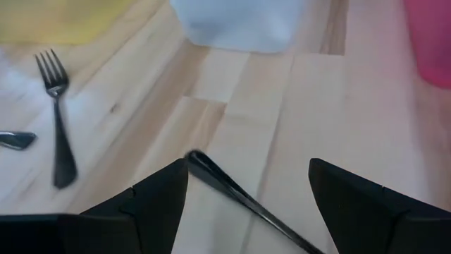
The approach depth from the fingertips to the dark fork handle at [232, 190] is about 1 in.
